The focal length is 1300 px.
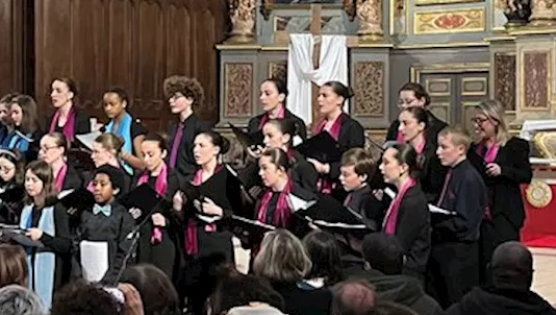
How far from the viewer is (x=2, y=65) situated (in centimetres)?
1580

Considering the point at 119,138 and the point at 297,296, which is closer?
the point at 297,296

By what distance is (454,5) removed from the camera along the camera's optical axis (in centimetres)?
1905

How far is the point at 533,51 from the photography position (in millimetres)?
17931

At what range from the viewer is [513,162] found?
8566mm

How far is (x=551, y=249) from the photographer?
48.3ft

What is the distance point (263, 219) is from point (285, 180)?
0.29 meters

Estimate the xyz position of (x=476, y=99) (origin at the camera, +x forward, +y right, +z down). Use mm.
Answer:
(18920, 2858, -833)

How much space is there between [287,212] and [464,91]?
11163mm

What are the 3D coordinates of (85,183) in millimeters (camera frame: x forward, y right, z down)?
(8939, -1333, 177)

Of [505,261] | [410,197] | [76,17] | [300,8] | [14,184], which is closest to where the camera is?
[505,261]

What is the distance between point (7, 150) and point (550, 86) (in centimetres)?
990

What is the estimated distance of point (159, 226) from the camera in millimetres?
8767

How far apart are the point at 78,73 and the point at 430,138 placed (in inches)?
328

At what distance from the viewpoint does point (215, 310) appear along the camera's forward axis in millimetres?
5316

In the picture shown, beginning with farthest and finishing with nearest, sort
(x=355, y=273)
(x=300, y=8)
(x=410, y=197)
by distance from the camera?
(x=300, y=8)
(x=410, y=197)
(x=355, y=273)

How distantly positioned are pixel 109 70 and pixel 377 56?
4.11 meters

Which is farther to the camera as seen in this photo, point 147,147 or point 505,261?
point 147,147

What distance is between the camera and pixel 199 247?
8.84 m

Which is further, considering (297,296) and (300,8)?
(300,8)

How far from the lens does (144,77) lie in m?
18.0

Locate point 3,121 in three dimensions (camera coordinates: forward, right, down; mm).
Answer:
(10454, -2233, -293)

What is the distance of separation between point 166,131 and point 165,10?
1.78 m
